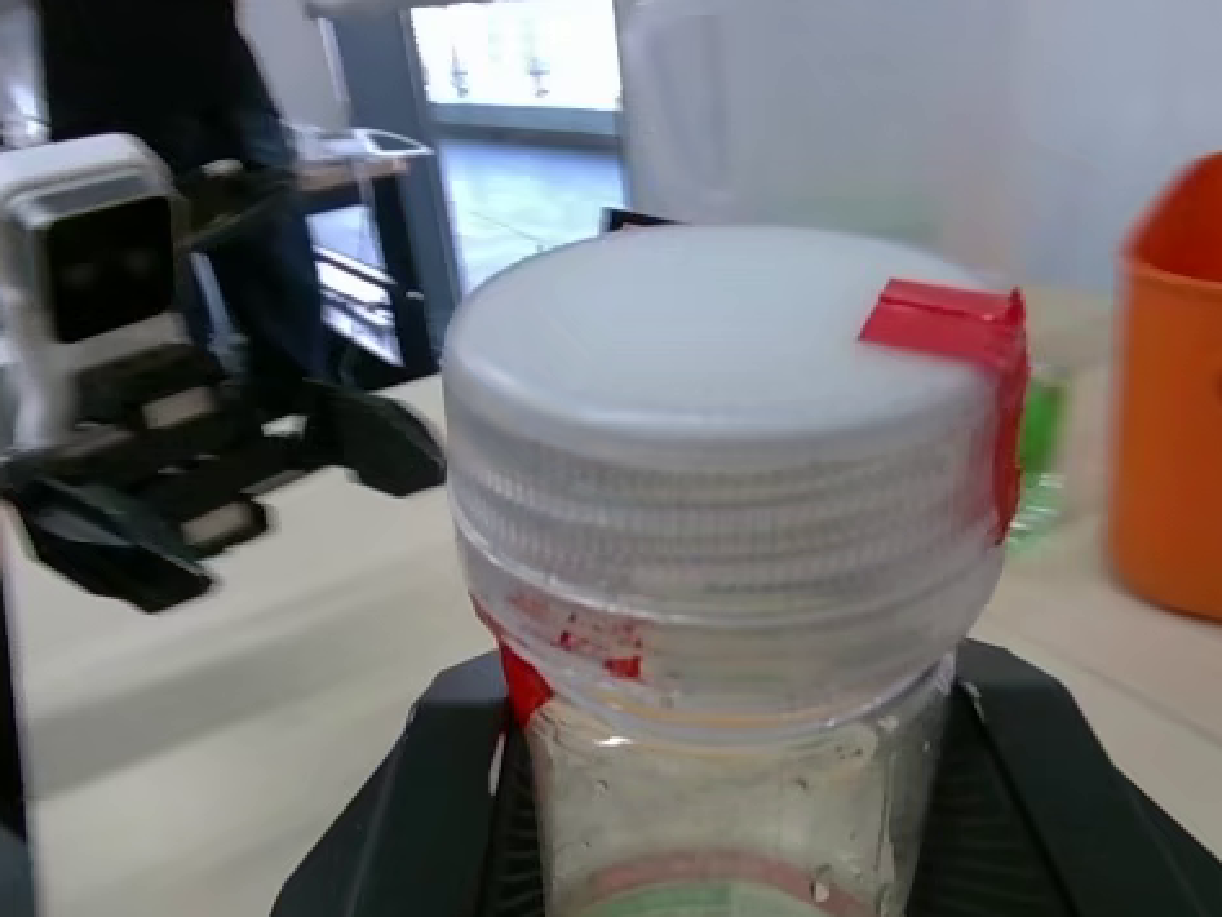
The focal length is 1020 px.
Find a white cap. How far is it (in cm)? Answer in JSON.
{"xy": [724, 504], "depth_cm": 5.7}
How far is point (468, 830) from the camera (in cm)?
6.1
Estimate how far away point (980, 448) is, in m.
0.061
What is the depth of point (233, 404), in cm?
29.6
